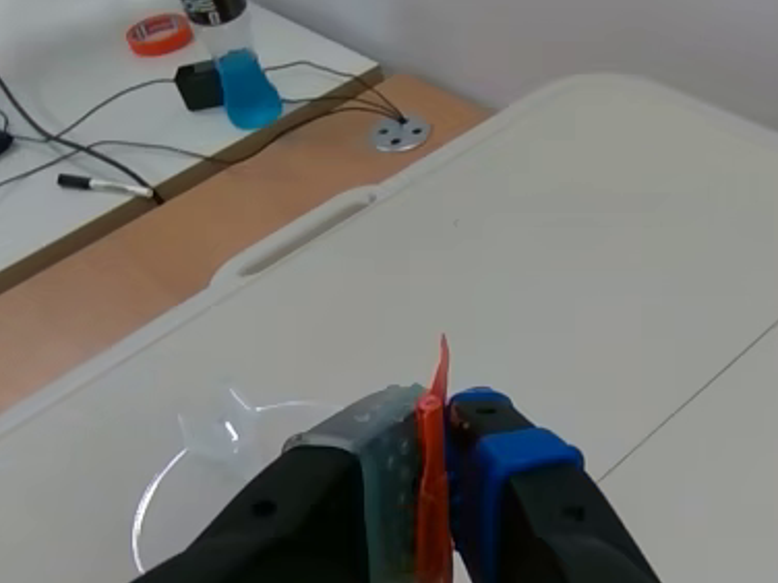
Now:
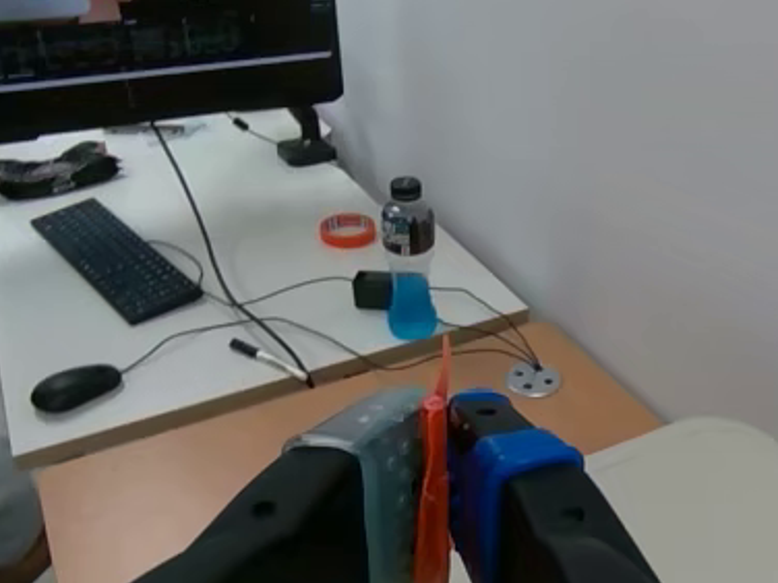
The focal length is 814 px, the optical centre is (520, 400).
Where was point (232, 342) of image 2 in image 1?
[60, 178]
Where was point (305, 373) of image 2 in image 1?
[149, 189]
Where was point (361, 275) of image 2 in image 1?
[182, 72]
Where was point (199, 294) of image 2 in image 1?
[9, 140]
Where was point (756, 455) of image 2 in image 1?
[632, 98]
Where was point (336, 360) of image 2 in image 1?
[180, 169]
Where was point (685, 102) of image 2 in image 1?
out of view
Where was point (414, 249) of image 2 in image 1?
[224, 14]
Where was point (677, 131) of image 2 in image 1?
out of view
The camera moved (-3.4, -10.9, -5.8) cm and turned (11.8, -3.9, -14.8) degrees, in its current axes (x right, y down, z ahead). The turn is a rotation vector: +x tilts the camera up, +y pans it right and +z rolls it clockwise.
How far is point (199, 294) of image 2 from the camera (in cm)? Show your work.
In image 1: (9, 140)
Lens distortion: too large to triangulate
Depth by eye ≈ 120.8 cm
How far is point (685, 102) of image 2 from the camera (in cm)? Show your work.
In image 1: out of view, so can't triangulate
Depth by eye ≈ 81.7 cm
